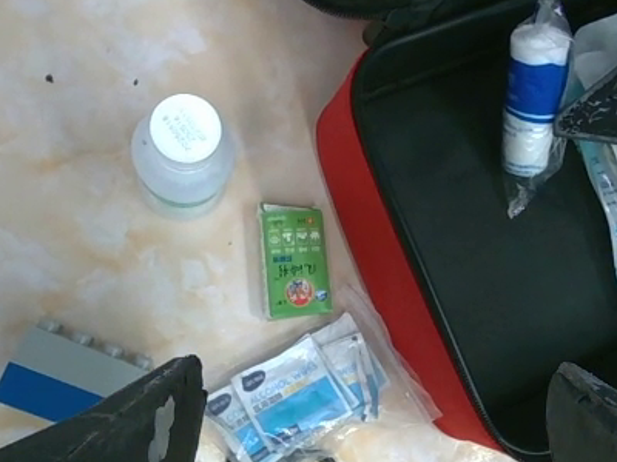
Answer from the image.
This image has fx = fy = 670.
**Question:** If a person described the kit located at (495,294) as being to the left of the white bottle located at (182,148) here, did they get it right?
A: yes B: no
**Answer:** B: no

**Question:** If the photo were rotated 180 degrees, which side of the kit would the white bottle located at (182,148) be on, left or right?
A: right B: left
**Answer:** A: right

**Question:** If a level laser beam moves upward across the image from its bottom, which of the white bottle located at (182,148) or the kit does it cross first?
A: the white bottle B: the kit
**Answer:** B: the kit

